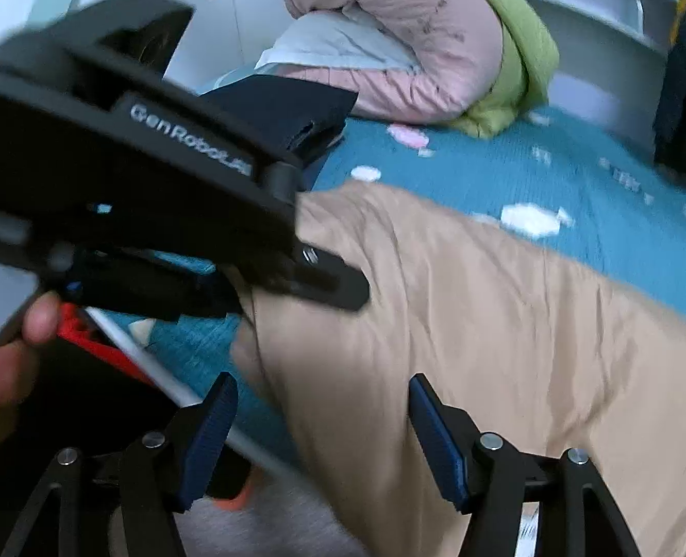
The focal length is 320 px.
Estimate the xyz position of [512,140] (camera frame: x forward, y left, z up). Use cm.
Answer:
(53.2, -34.5, 28.0)

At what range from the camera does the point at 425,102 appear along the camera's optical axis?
0.497 meters

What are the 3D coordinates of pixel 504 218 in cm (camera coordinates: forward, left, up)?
(37.2, -21.2, 8.0)

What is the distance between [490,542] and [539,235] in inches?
15.43

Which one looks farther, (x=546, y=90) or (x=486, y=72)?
(x=546, y=90)

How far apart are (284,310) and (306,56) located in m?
0.638

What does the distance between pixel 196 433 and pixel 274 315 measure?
0.062 m

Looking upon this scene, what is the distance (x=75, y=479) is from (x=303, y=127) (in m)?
0.391

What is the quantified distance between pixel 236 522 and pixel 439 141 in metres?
1.009

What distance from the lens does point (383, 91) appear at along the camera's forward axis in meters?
0.524

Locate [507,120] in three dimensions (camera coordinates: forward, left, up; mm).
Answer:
(555, -358, 343)

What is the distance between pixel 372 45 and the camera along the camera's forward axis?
1.676ft

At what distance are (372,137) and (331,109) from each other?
0.152m

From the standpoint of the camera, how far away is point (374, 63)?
52.4 cm

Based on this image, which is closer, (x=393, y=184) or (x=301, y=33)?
(x=393, y=184)

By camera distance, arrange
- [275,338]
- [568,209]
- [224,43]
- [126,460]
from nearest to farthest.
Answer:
1. [126,460]
2. [275,338]
3. [568,209]
4. [224,43]

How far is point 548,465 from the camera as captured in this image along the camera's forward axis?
7.2cm

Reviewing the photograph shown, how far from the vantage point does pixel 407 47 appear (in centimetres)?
49.4

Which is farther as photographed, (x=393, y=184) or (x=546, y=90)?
(x=546, y=90)

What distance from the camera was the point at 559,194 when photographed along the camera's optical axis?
0.408 m

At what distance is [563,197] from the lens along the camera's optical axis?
0.403m

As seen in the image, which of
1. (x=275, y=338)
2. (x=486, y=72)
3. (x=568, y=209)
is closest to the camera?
(x=275, y=338)

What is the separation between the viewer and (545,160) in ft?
1.577
